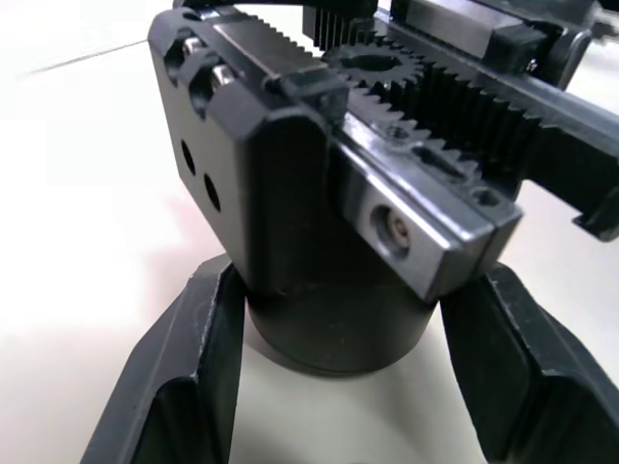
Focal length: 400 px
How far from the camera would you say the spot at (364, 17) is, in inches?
About 3.0 inches from the camera.

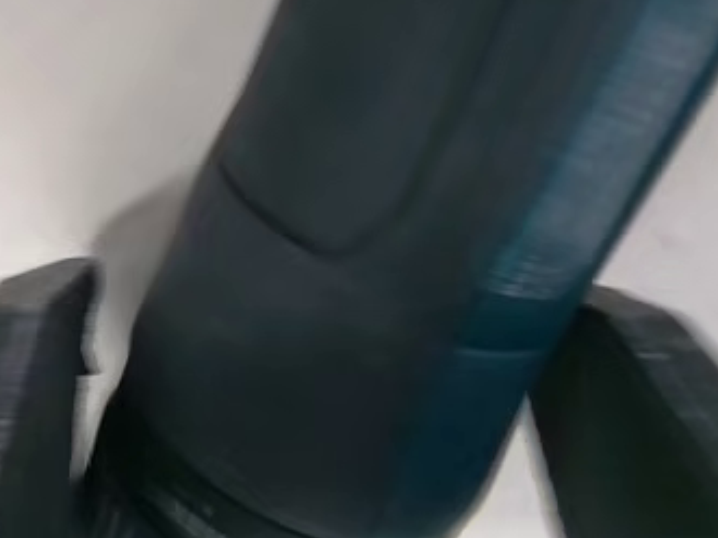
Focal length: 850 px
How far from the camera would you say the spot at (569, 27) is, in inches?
About 2.5 inches from the camera.

